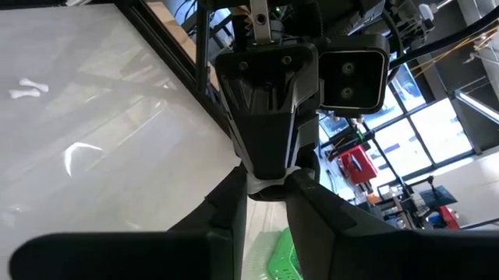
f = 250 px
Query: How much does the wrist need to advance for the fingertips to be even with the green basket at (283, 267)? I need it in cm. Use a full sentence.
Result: The approach depth from the fingertips to the green basket at (283, 267) is about 23.4 centimetres.
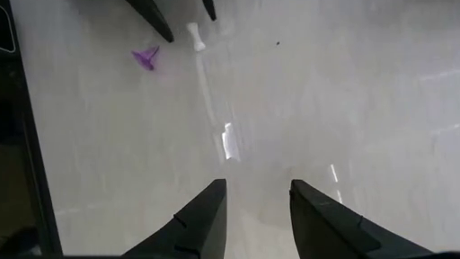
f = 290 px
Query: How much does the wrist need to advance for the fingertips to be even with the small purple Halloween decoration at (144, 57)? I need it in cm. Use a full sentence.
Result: The approach depth from the fingertips to the small purple Halloween decoration at (144, 57) is about 16.8 centimetres.
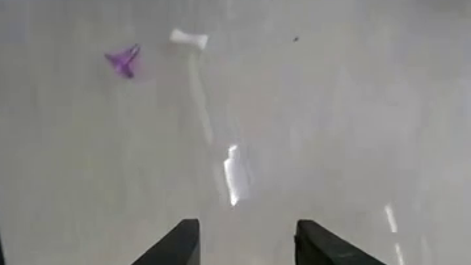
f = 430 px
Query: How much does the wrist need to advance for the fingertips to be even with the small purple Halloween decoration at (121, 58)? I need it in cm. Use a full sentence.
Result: The approach depth from the fingertips to the small purple Halloween decoration at (121, 58) is about 19.5 centimetres.
